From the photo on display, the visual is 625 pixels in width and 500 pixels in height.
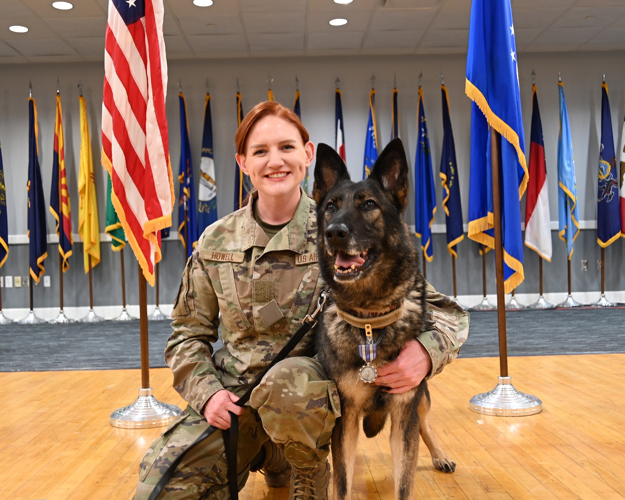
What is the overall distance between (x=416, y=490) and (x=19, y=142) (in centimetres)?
735

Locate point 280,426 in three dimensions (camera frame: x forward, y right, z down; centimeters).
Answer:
(149, -9, 50)

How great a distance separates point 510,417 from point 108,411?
2152 millimetres

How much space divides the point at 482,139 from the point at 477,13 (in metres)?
0.94

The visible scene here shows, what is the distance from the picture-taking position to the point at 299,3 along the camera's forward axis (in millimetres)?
5578

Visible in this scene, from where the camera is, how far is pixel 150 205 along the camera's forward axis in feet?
9.46

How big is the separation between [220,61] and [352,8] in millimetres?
2314

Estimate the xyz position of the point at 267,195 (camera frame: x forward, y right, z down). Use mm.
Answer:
(1798, -153, -186)

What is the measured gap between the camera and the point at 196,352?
176 centimetres

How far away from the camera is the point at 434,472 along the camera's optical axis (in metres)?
2.01

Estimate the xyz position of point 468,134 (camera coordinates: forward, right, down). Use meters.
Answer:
(7.36, 2.20, -1.62)

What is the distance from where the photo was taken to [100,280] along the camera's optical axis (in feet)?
23.8

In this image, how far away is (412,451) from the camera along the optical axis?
4.94 feet

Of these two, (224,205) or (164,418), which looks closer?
(164,418)

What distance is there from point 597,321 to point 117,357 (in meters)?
4.91

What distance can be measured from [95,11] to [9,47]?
5.66 ft

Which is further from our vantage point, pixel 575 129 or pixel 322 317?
pixel 575 129

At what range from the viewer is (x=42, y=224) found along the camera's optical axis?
6855mm

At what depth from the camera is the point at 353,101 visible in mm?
7363

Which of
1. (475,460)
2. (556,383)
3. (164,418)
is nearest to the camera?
(475,460)

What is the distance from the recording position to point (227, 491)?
5.58ft

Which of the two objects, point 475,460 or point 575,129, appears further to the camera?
point 575,129

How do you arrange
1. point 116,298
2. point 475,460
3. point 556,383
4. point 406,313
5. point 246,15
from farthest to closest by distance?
1. point 116,298
2. point 246,15
3. point 556,383
4. point 475,460
5. point 406,313
